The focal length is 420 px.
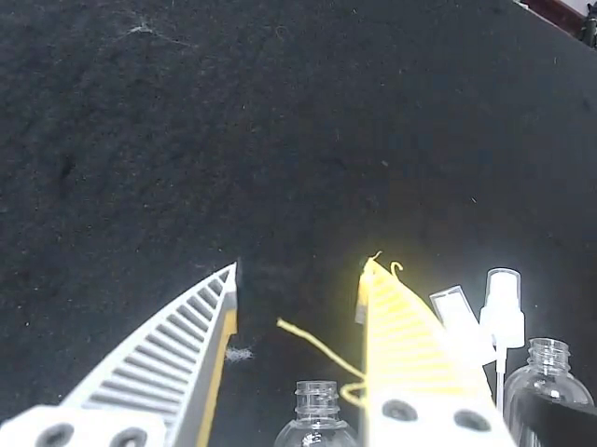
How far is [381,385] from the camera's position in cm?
8.7

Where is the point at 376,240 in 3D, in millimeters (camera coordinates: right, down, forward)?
(51, 14, 245)

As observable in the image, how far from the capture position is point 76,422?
2.75 inches

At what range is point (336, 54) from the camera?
0.925 feet

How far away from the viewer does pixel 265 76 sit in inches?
10.29

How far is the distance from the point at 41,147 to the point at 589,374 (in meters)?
0.333

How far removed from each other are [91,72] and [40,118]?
0.038 m

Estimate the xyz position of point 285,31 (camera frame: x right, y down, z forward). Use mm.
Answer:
(-1, -122, 277)

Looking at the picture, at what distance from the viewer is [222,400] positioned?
19.7cm

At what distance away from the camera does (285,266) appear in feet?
0.739

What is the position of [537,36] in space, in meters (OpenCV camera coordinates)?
(0.203, -0.147, 0.344)

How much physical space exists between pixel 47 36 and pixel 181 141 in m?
0.093

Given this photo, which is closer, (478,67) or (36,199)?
(36,199)

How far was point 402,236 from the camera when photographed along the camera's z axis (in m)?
0.250

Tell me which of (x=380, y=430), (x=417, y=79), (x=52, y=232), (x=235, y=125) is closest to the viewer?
(x=380, y=430)

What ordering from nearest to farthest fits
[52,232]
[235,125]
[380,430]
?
[380,430] < [52,232] < [235,125]

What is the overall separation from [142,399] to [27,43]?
22.6 cm

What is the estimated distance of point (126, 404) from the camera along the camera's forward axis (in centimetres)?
8.0

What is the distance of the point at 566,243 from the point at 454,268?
9.1 centimetres

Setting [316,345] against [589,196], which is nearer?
[316,345]

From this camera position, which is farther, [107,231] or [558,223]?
[558,223]

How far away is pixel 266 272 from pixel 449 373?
0.463ft

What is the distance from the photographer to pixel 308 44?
10.96 inches
